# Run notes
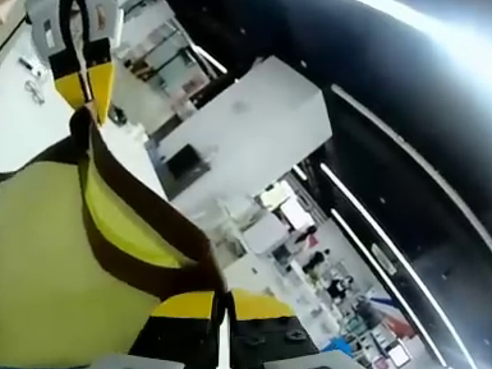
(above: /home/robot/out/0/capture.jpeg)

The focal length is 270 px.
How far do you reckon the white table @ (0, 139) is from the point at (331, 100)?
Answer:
Around 3.58 m
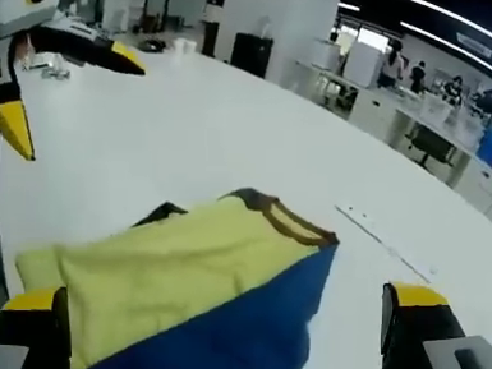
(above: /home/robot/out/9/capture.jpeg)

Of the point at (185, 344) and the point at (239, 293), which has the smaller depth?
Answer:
The point at (185, 344)
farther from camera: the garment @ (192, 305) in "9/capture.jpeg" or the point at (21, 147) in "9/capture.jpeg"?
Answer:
The garment @ (192, 305) in "9/capture.jpeg"
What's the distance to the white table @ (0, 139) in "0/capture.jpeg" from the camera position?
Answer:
Around 0.56 m
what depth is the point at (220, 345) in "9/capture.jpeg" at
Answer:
Around 0.25 m
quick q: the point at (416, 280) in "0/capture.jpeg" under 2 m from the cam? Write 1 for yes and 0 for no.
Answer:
0
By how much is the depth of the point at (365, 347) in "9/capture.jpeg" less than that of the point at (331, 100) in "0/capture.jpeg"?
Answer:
3.13 m
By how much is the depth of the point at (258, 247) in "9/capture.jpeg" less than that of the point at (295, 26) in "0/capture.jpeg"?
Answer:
2.40 m
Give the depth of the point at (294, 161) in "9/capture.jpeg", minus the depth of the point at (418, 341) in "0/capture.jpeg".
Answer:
-3.51 m
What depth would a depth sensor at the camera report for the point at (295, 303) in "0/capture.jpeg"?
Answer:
Around 2.35 m
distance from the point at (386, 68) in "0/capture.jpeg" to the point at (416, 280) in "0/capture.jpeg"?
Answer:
Around 3.81 m
